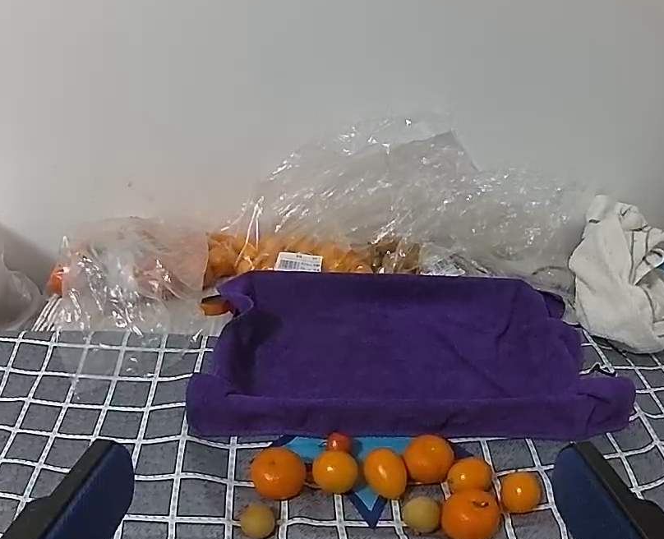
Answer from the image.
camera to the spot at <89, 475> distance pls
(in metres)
0.085 m.
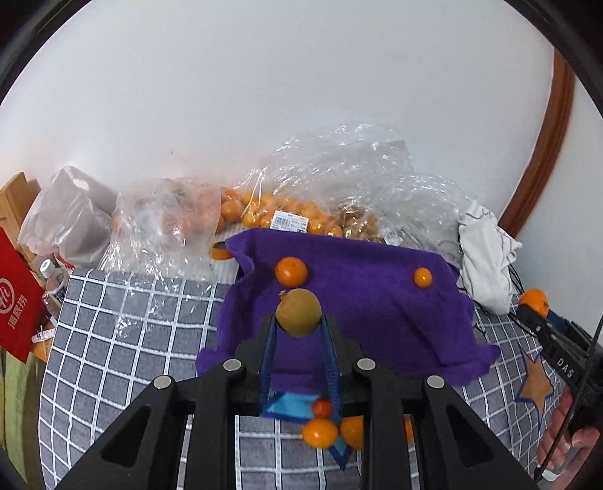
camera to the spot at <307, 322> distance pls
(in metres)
0.113 m.
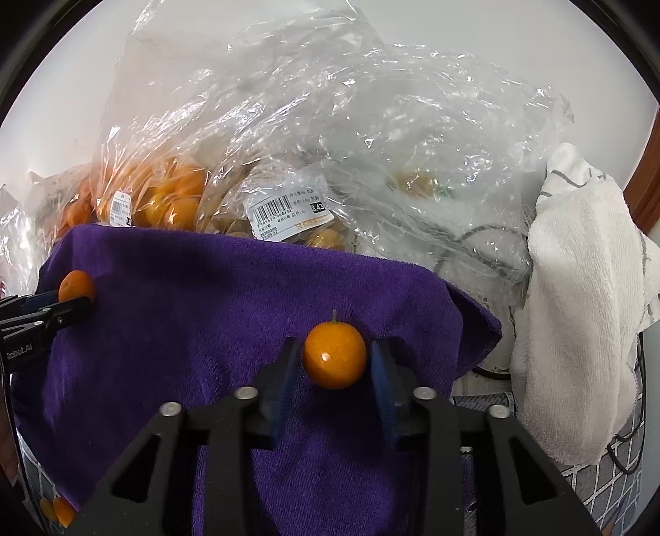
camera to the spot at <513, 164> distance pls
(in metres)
0.151 m.
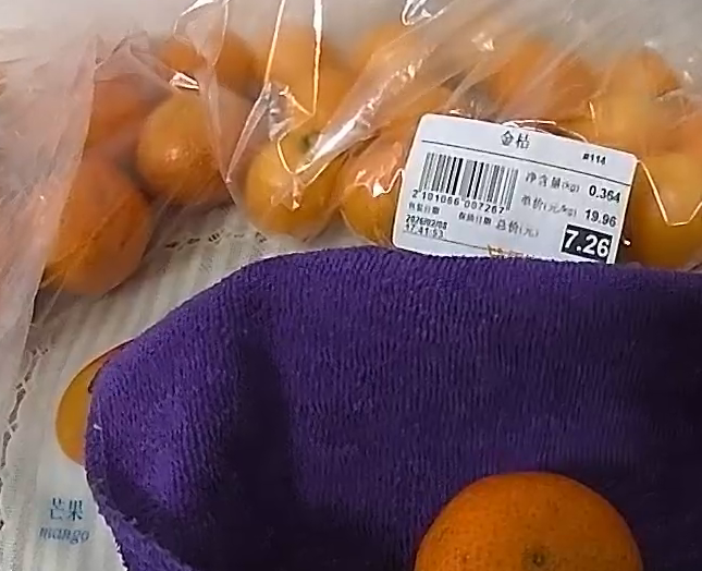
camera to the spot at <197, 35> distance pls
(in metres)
0.206 m.
